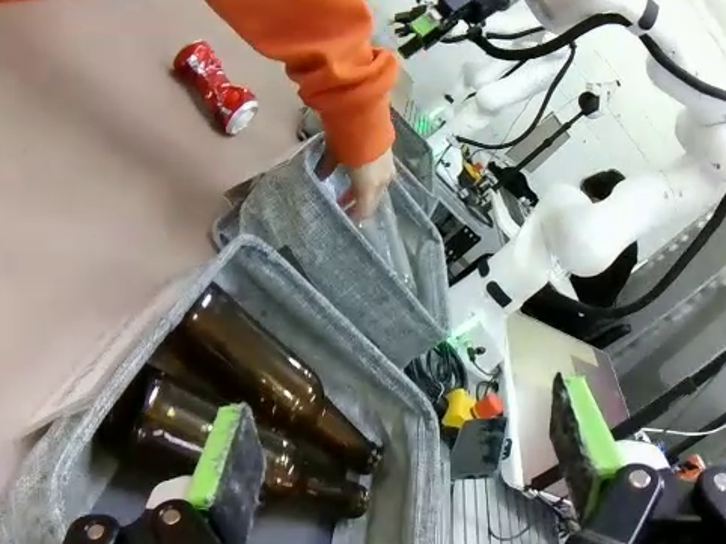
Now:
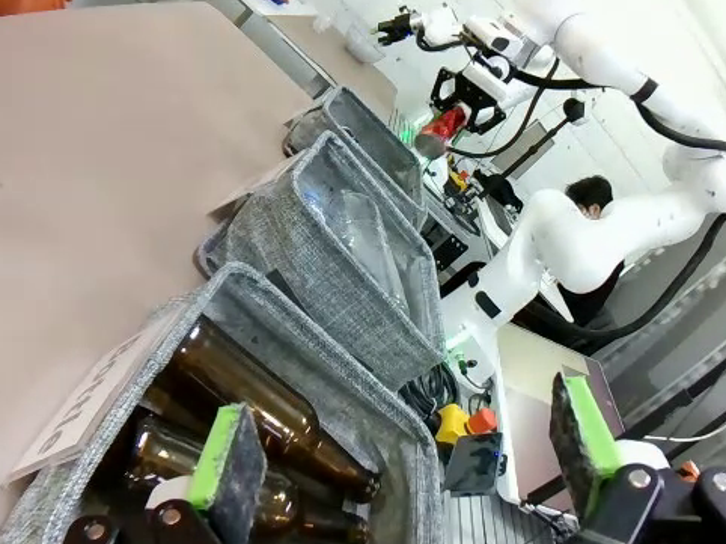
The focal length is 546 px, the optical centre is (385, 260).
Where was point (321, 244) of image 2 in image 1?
[331, 221]
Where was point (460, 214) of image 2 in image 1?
[473, 206]
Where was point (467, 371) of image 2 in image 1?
[476, 358]
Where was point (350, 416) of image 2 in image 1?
[355, 389]
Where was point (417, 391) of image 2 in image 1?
[425, 374]
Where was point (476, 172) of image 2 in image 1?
[491, 164]
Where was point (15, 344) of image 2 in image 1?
[34, 308]
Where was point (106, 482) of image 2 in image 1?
[115, 434]
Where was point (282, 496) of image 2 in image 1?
[285, 459]
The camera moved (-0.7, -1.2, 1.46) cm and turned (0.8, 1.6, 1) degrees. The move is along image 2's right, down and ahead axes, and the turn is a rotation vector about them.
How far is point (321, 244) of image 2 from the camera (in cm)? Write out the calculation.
Same point in image 1: (331, 221)
Lens distortion: small
Without the rotation = (331, 221) rotated by (-0.8, -1.6, -1) degrees = (315, 230)
Parallax in y = 230 - 244 = -14 px
Pixels from centre = 230 - 260 = -30 px
Depth = (focal length * move down - pixels from centre * move ahead) / parallax = (546 * (-1.2) - (-30) * 1.46) / (-14) = (-655.2 - (-43.8)) / (-14) = -611.4 / (-14) = 43.7 cm
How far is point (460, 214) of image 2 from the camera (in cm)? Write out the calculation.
Same point in image 1: (473, 206)
Lens distortion: small
Without the rotation = (473, 206) rotated by (-0.8, -1.6, -1) degrees = (456, 213)
Parallax in x = 456 - 460 = -4 px, too small to triangulate
Estimated depth: about 213.8 cm
